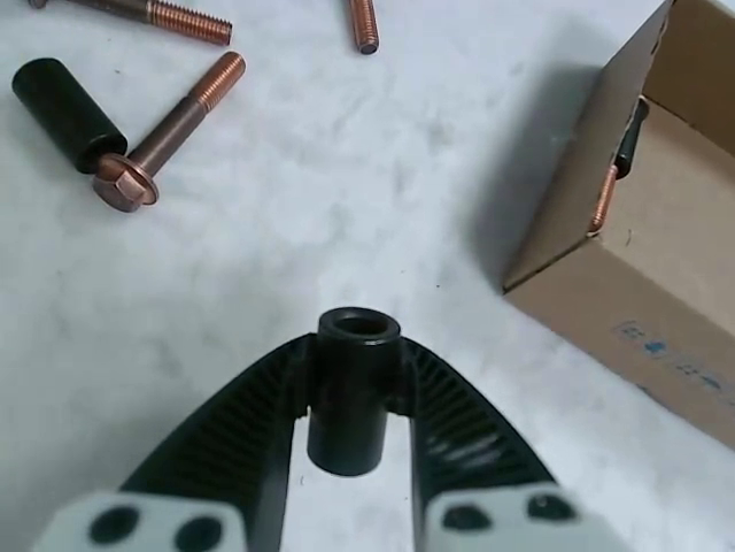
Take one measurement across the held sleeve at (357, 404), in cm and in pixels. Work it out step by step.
Physical size ≈ 4.1 cm
Opposite edges: (356, 475), (359, 308)
Size in pixels = √((359 − 356)² + (475 − 308)²) = 167 px
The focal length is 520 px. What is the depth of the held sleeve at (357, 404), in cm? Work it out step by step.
Distance from the camera = focal length × physical size ÷ size in pixels = 520 × 4.1 ÷ 167 = 12.8 cm
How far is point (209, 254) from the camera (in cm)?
17.0
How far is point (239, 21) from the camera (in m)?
0.21
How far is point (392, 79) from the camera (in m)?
0.22
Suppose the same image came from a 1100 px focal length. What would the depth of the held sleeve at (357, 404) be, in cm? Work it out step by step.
Distance from the camera = focal length × physical size ÷ size in pixels = 1100 × 4.1 ÷ 167 = 27.0 cm
